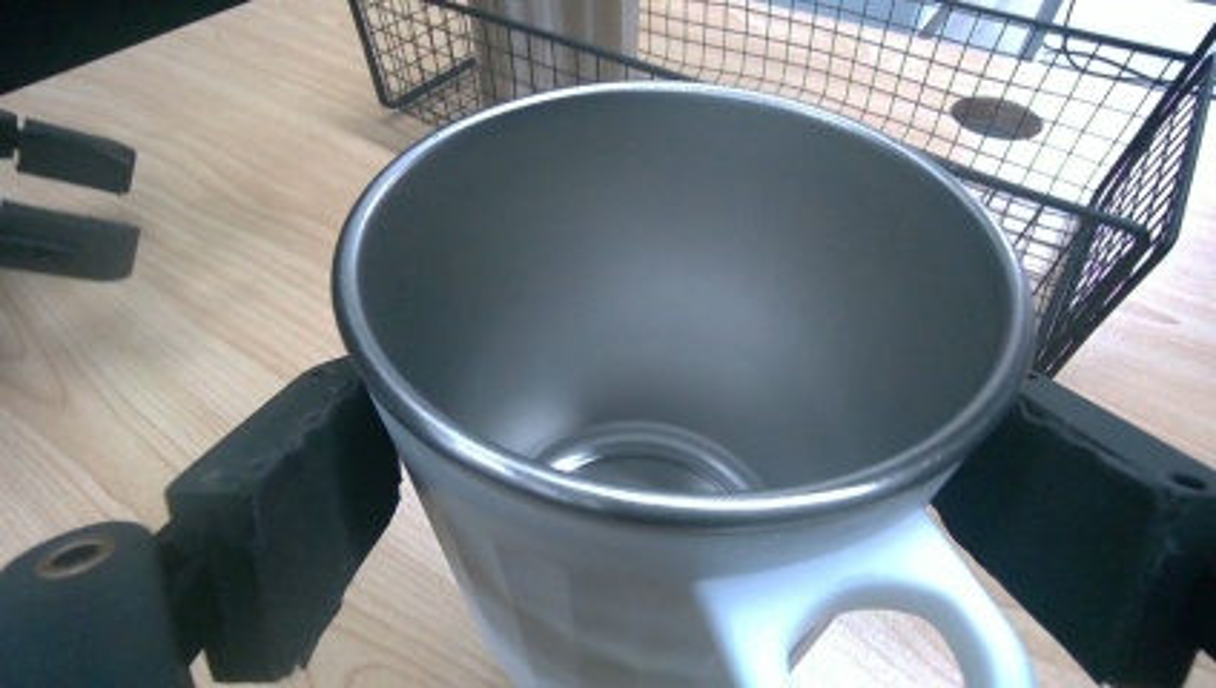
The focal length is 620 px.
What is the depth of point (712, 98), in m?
0.102
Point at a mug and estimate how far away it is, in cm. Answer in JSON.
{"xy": [681, 299], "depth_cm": 12.8}
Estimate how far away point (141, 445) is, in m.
0.230
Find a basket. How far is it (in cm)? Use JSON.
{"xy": [1056, 110], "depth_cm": 36.7}
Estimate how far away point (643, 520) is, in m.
0.051
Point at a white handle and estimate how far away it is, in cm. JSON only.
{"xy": [896, 571], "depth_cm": 5.8}
